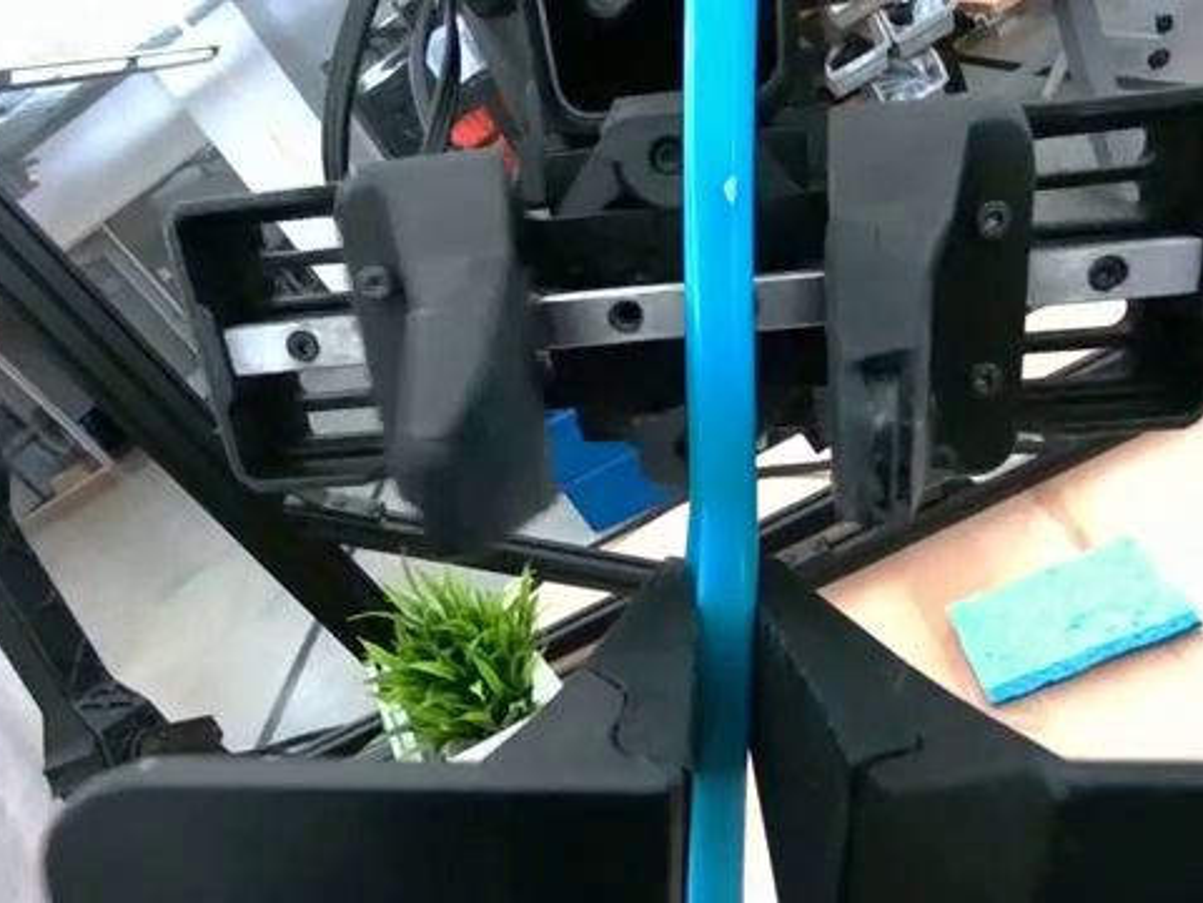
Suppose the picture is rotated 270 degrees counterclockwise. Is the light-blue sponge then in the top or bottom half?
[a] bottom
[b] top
[a] bottom
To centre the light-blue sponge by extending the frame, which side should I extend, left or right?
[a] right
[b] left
[a] right
